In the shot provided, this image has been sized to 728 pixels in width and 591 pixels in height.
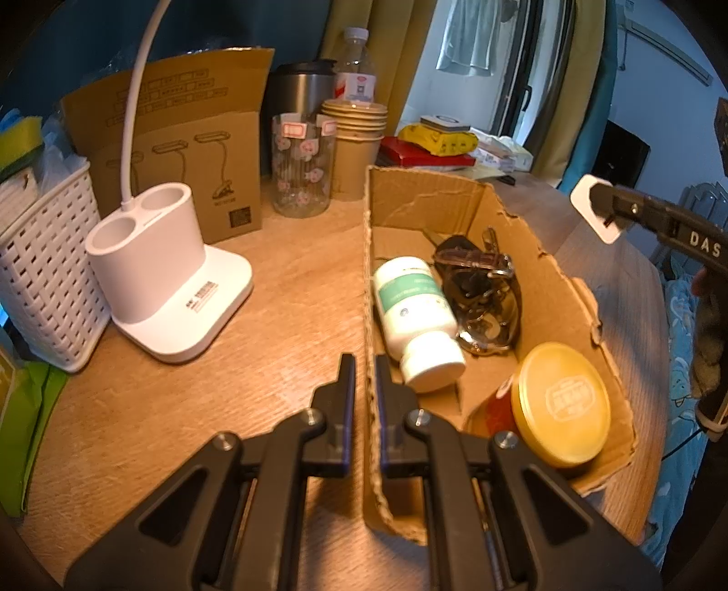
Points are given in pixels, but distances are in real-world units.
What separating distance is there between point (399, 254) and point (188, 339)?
0.608 ft

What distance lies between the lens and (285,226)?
26.9 centimetres

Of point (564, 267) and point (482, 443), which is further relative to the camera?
point (564, 267)

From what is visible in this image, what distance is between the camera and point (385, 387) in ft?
0.30

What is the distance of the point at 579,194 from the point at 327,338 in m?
0.20

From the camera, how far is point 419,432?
0.239 ft

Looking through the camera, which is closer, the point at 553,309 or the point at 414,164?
the point at 553,309

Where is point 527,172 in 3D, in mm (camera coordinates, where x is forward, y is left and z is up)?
(579, -428, 313)

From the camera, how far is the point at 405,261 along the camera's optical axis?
0.566 ft

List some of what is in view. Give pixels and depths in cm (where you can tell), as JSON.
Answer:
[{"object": "white pill bottle", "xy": [414, 314], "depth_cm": 14.5}, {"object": "glass jar", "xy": [303, 168]}, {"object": "white woven basket", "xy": [41, 264]}, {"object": "yellow lid", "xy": [562, 405], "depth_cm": 8.2}, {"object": "lamp carton", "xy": [182, 150], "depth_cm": 16.4}, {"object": "charger", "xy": [582, 194], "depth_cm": 14.1}]

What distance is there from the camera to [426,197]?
0.26m

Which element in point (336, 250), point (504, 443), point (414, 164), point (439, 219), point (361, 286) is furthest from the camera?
point (414, 164)

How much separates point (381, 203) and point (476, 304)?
14.1 cm

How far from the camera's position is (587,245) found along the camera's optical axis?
353 millimetres

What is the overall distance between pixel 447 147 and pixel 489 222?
0.23m

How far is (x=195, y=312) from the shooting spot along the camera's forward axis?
162 mm

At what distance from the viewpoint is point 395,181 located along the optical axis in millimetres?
247

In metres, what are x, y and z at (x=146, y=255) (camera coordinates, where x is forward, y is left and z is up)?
(0.135, 0.134, 0.024)
